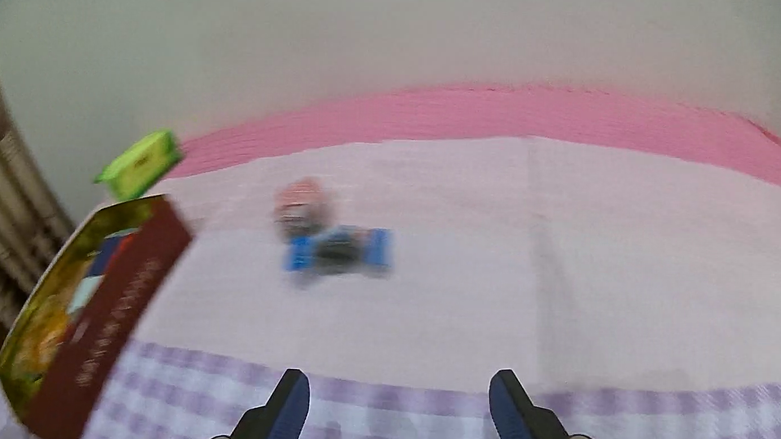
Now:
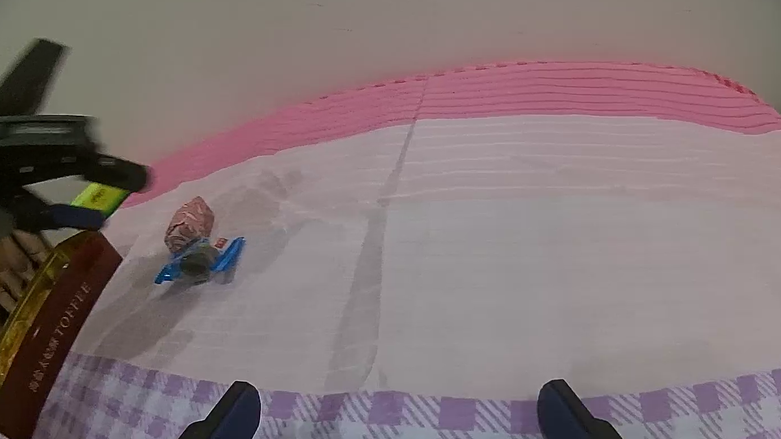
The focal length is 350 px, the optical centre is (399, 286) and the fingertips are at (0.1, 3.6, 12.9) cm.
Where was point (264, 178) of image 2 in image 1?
[379, 166]
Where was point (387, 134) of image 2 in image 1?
[507, 145]
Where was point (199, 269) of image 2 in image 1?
[343, 258]
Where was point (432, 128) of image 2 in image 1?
[554, 148]
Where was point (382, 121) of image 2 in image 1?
[495, 130]
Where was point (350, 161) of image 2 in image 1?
[480, 166]
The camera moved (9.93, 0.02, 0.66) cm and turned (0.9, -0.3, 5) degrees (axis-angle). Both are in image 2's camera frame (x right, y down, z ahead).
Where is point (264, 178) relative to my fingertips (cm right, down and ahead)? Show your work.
Same point in image 1: (379, 166)
Lens distortion: too large to triangulate
Estimated depth ~ 29.0 cm
Right of the camera ~ -12.3 cm
Down from the camera ~ -9.9 cm
From the fingertips = (right, down, depth) - fingertips = (-12.3, -9.9, 29.0) - (0.1, 3.6, 12.9) = (-12.4, -13.5, 16.1) cm
Is that point where the fingertips would close? no
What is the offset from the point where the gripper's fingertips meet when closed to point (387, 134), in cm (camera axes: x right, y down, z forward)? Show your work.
Same point in image 1: (507, 145)
Lens distortion: too large to triangulate
Estimated depth ~ 28.3 cm
Right of the camera ~ -1.1 cm
Down from the camera ~ -13.2 cm
From the fingertips = (right, down, depth) - fingertips = (-1.1, -13.2, 28.3) - (0.1, 3.6, 12.9) = (-1.2, -16.8, 15.4) cm
Is that point where the fingertips would close? no
